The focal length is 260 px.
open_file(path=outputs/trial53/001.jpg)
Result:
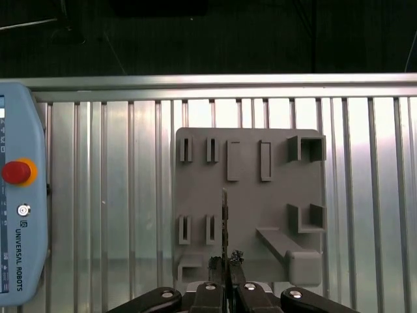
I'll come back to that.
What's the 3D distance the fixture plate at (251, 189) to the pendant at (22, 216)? About 303 millimetres
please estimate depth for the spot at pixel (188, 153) About 345 millimetres
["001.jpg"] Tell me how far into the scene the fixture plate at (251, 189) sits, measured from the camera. About 364 millimetres
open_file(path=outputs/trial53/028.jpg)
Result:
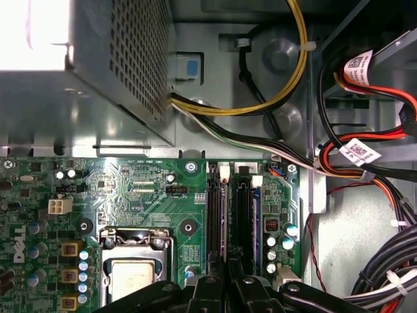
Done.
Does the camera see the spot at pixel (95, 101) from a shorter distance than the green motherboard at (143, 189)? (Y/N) Y
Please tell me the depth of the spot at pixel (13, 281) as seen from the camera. About 182 millimetres
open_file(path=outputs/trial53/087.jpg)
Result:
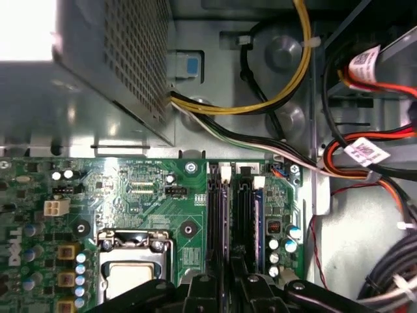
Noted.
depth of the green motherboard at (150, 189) About 182 millimetres
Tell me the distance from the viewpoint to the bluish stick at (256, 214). About 163 millimetres
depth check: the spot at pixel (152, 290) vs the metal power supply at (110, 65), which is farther The spot at pixel (152, 290)
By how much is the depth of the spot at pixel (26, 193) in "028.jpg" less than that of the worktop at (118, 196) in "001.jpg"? 182 millimetres
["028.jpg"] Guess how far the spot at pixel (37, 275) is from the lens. About 181 millimetres
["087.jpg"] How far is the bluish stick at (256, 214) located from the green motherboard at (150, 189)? About 74 millimetres
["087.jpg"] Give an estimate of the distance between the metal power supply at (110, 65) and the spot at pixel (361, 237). About 209 millimetres
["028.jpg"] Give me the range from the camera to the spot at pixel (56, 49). About 47 millimetres
